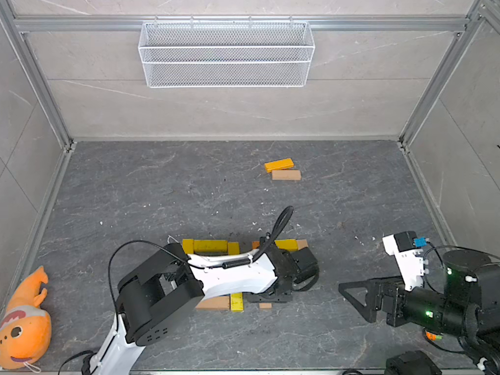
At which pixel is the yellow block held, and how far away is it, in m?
(200, 246), 0.962 m
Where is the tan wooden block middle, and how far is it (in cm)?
(279, 175), 112.2 cm
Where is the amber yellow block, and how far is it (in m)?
(287, 163), 1.162 m
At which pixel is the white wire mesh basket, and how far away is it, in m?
(275, 59), 0.898 m
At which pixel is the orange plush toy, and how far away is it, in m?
(24, 334), 0.740 m
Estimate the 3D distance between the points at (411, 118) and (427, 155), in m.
0.133
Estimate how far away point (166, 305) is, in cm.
49.0
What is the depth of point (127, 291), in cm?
52.1
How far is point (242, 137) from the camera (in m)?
1.269
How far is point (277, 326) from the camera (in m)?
0.843
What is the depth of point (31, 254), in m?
1.009
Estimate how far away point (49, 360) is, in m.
0.798
